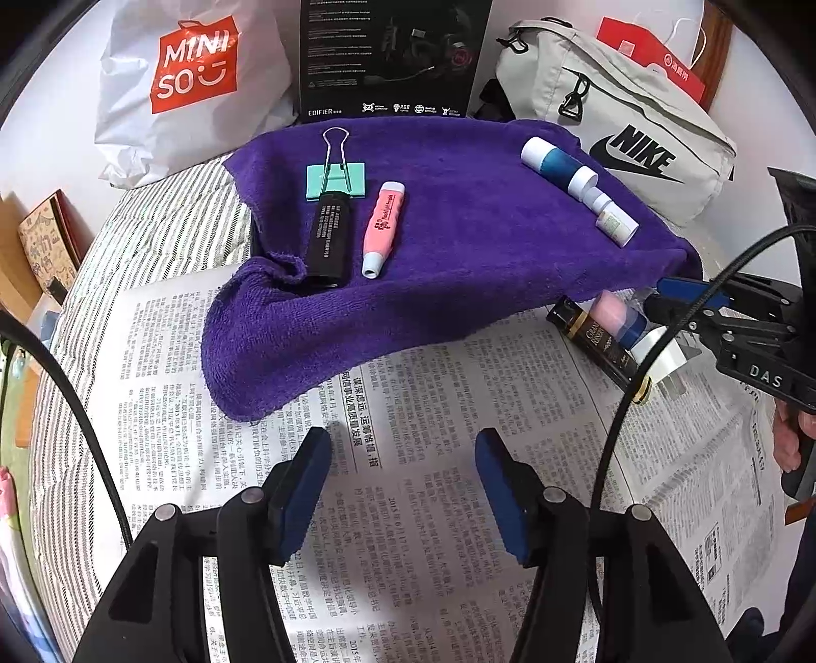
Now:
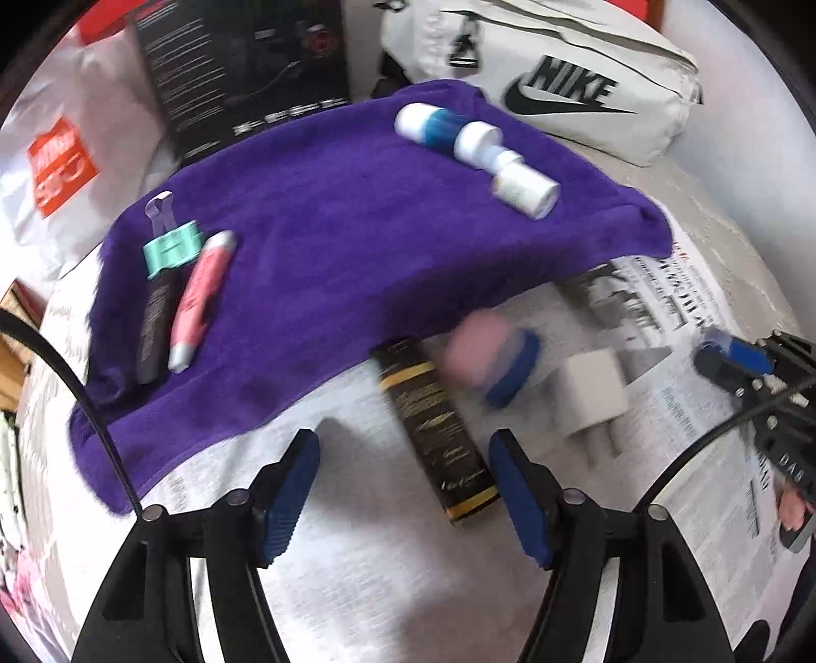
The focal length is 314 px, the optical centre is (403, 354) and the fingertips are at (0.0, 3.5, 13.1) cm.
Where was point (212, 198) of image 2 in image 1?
[367, 154]
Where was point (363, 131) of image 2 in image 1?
[493, 146]
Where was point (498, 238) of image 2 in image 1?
[602, 251]
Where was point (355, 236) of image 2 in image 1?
[510, 221]
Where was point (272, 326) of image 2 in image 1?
[464, 264]
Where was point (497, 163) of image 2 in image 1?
[598, 200]
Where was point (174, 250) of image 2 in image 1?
[343, 180]
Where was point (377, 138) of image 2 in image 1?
[502, 154]
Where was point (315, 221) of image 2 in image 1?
[476, 201]
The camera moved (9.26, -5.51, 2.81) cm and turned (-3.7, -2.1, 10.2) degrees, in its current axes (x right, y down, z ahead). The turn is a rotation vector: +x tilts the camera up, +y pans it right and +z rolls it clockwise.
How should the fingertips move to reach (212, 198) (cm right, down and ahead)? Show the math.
In image 1: (367, 154)
Lens distortion: too large to triangulate
Depth ≈ 19.0 cm
Right of the camera ≈ -14.9 cm
Down from the camera ≈ -12.2 cm
Offset = (right, down, depth) - fingertips = (-14.9, -12.2, 19.0) - (0.0, 3.5, 13.1) = (-14.9, -15.7, 5.9) cm
Between the fingers? no
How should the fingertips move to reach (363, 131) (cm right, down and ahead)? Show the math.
In image 1: (493, 146)
Lens distortion: too large to triangulate
Depth ≈ 21.3 cm
Right of the camera ≈ -3.4 cm
Down from the camera ≈ -18.6 cm
Offset = (right, down, depth) - fingertips = (-3.4, -18.6, 21.3) - (0.0, 3.5, 13.1) = (-3.4, -22.1, 8.2) cm
Between the fingers? no
